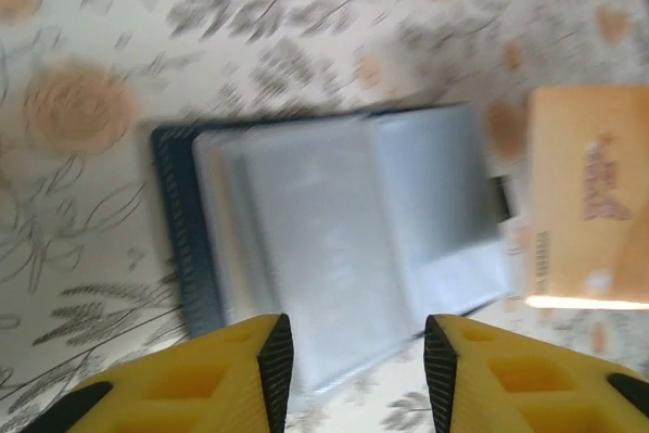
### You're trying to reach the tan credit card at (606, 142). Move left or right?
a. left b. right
b

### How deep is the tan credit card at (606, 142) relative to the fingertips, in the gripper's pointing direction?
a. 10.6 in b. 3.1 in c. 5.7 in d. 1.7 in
b

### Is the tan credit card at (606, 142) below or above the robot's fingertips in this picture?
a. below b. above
b

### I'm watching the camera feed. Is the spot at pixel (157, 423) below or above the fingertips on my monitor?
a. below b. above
a

